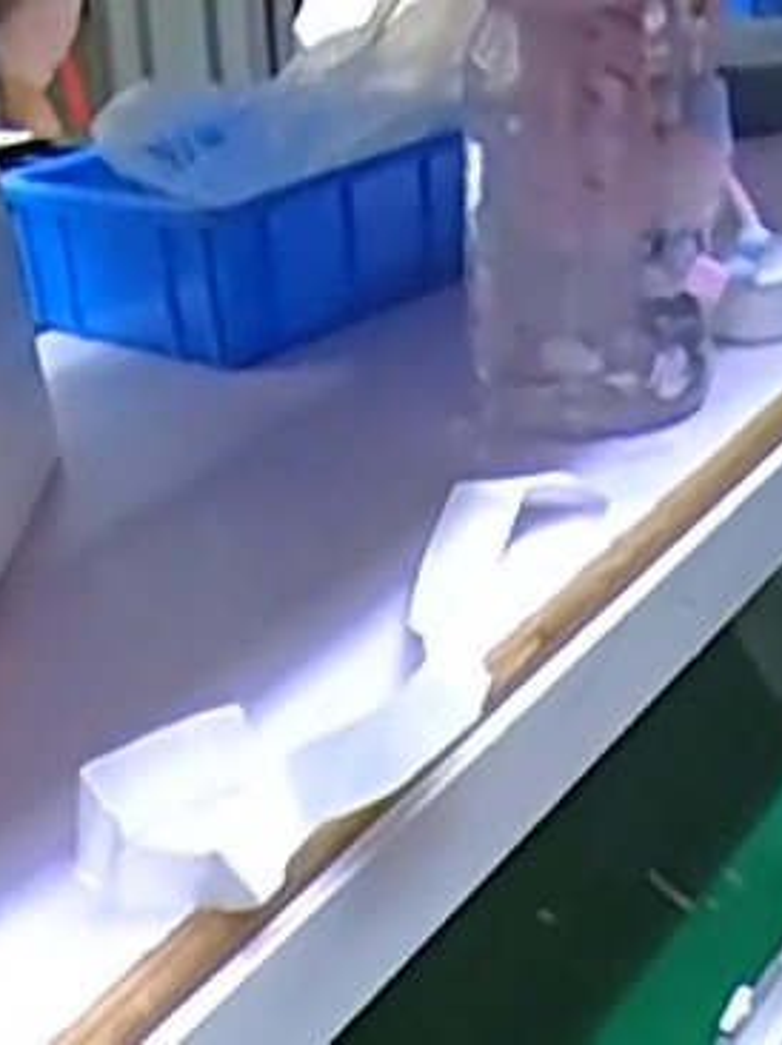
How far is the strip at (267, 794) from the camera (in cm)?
48.2
